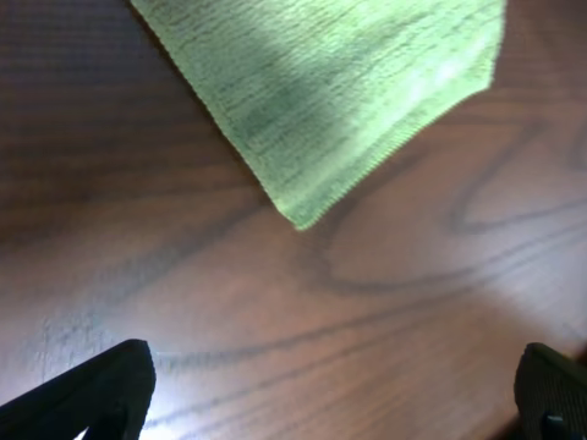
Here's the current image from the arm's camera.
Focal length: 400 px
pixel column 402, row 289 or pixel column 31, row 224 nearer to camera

That would be pixel column 31, row 224.

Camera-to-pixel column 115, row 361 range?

About 0.085m from the camera.

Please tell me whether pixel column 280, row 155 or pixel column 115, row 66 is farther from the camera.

pixel column 280, row 155

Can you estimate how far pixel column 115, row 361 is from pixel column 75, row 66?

My estimate is 0.107m.

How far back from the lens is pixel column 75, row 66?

Around 0.143m.

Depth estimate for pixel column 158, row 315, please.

Depth: 0.159m.

